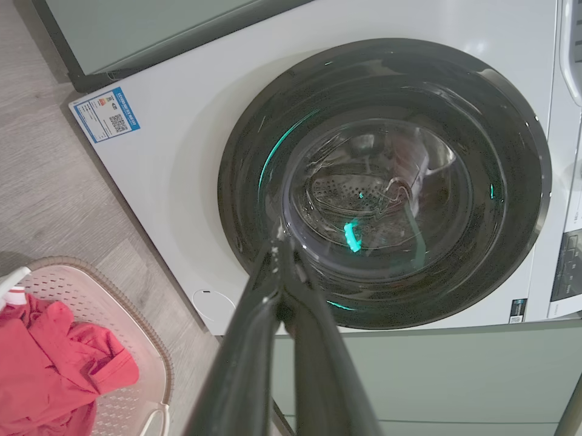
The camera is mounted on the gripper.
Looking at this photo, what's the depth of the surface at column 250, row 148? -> 18 inches
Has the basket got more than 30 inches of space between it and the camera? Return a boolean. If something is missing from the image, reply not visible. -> False
